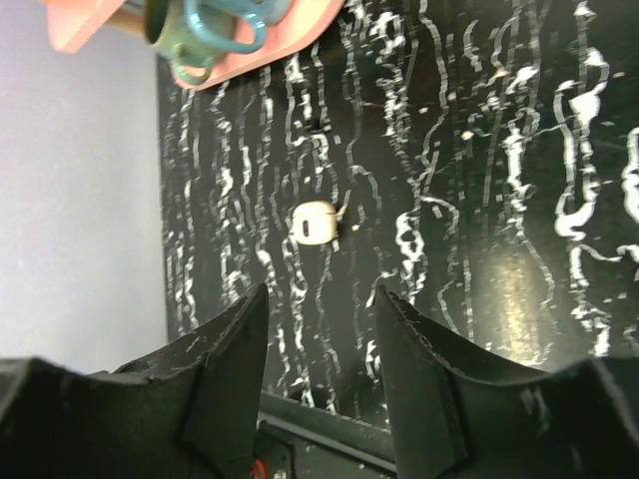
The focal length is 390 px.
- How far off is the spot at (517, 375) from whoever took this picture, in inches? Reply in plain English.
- The z-distance from the camera to the spot at (517, 375) is 2.5in.
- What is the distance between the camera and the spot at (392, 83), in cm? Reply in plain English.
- The estimated depth of the spot at (392, 83) from the camera is 35.8cm.
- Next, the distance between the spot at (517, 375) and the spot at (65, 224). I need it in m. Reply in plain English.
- Between the spot at (517, 375) and the spot at (65, 224), the distance is 0.762m.
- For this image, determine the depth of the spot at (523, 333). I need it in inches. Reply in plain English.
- Measured from the camera, the spot at (523, 333) is 11.0in away.
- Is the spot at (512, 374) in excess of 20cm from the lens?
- No
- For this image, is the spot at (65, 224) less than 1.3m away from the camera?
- Yes
